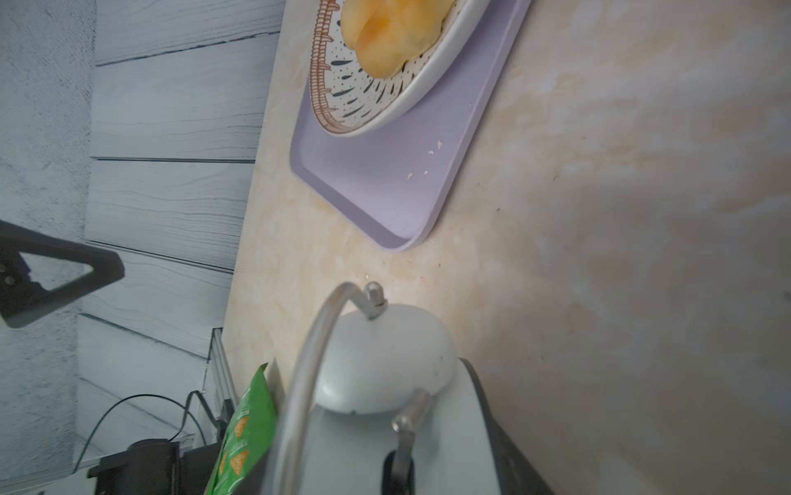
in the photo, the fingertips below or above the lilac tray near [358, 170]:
below
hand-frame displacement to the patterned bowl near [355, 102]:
left 3.0 cm, up 9.6 cm, forward 18.2 cm
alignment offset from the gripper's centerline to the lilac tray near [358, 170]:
left 3.0 cm, up 4.8 cm
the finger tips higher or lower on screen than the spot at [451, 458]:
higher
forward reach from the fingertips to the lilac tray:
18.2 cm
